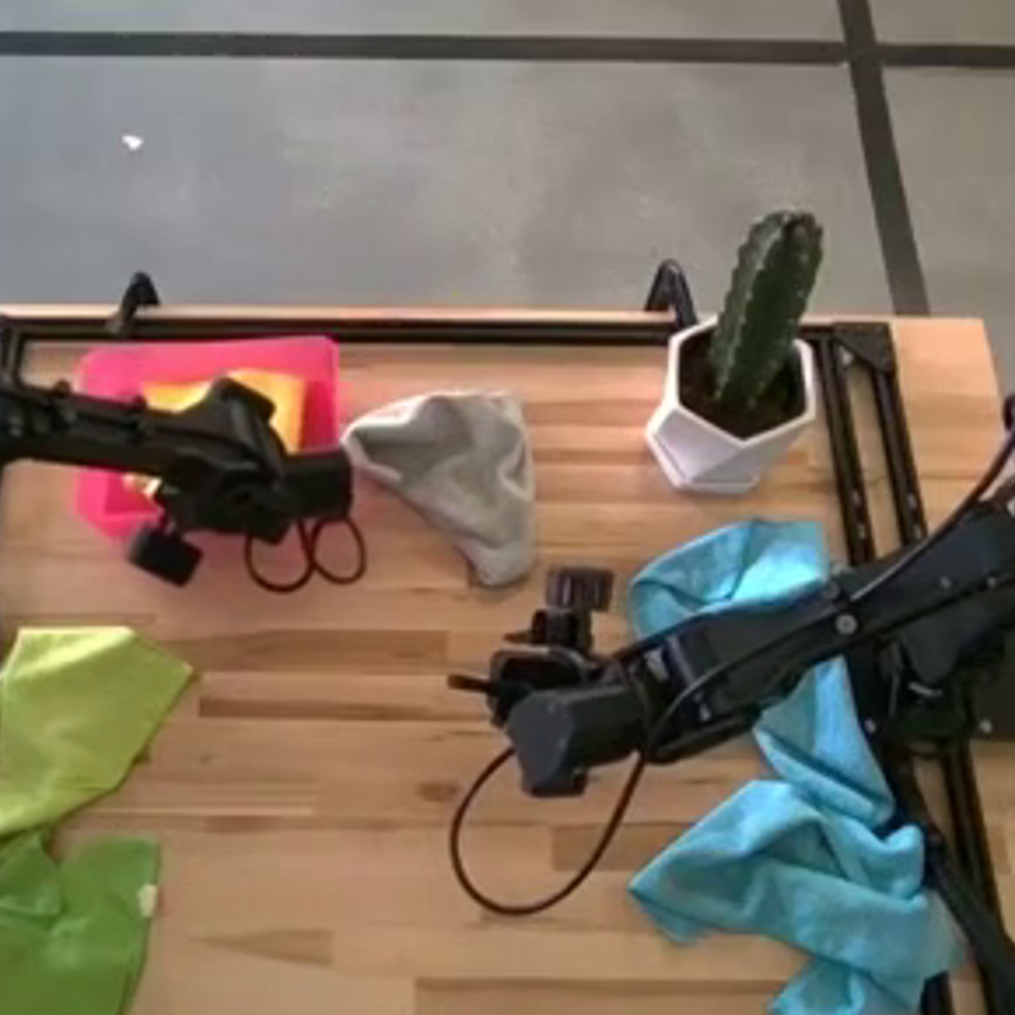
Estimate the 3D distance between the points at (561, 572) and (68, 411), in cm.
38.0
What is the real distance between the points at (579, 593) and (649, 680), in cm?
12.3
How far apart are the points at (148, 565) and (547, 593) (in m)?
0.36
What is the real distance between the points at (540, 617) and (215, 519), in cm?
27.0
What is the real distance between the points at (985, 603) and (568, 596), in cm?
30.3
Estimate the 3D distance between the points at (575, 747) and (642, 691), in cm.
6.1
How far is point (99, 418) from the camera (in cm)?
76.4
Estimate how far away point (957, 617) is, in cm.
86.3
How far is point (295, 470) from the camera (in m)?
0.91
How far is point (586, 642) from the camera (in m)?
0.88
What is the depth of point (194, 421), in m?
0.82
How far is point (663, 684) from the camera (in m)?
0.78
